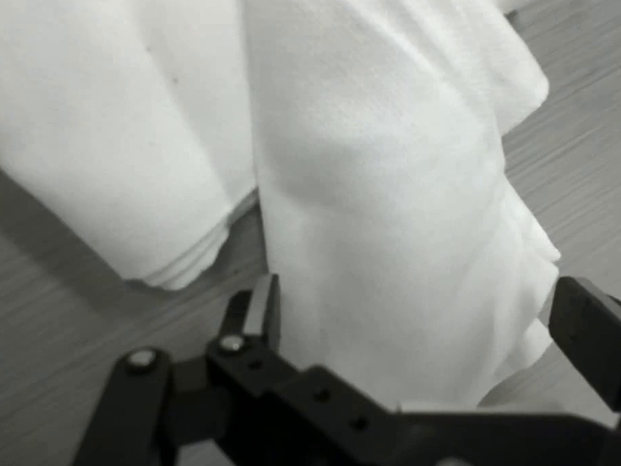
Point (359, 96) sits 0.144 meters from the camera.
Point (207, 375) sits 0.112 meters from the camera.
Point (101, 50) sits 0.142 meters from the camera.
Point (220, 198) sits 0.160 meters from the camera.
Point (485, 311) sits 0.178 meters from the camera.
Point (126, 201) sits 0.148 meters from the camera.
